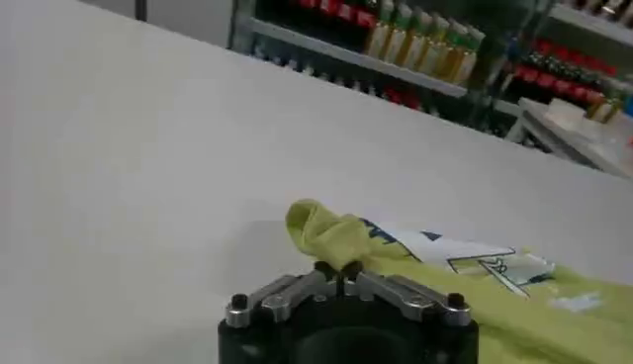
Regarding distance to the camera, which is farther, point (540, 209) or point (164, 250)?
point (540, 209)

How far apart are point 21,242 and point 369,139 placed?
0.362 meters

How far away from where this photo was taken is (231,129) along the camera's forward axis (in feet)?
1.195

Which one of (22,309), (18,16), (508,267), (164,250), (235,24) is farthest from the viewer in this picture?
(235,24)

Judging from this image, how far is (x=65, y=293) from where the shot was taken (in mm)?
174

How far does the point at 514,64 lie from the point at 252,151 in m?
1.144

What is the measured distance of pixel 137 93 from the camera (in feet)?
1.204

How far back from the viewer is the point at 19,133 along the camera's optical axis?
0.263 meters

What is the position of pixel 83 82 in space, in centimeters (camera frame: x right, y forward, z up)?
(-25.3, 35.4, 11.0)

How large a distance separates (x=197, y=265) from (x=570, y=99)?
5.375 ft

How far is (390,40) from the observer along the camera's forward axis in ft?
3.924

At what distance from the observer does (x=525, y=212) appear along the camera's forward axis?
0.402 m

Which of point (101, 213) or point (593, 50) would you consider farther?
point (593, 50)

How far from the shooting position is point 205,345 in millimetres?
173

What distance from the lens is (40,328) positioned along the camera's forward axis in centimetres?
15.8

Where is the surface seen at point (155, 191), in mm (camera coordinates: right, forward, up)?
(-124, 254, -7)

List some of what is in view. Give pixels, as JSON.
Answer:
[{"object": "fabric", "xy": [321, 229]}]
